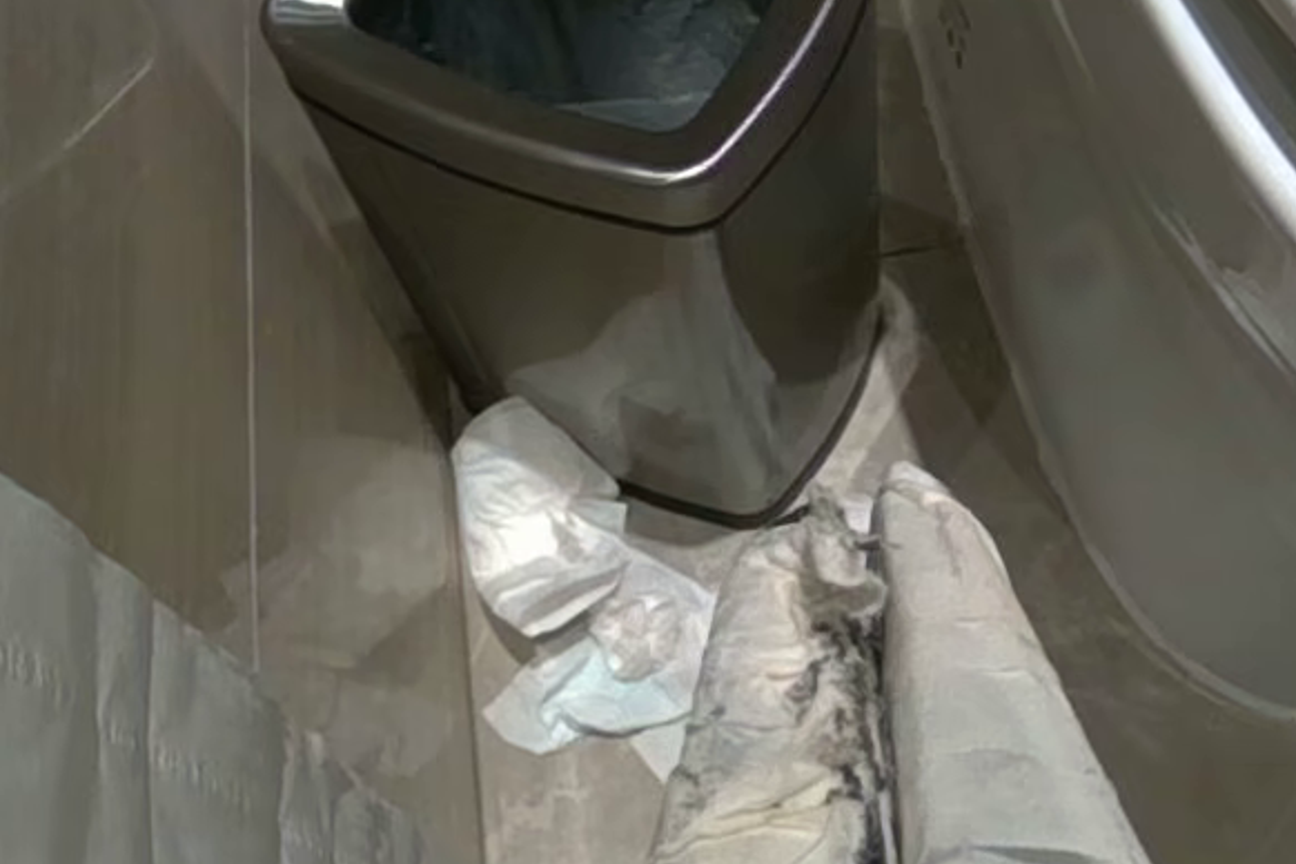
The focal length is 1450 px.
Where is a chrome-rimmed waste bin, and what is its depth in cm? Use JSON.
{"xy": [613, 139], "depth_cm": 52.7}
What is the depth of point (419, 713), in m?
0.599
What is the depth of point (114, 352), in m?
0.397
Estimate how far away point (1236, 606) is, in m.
0.646
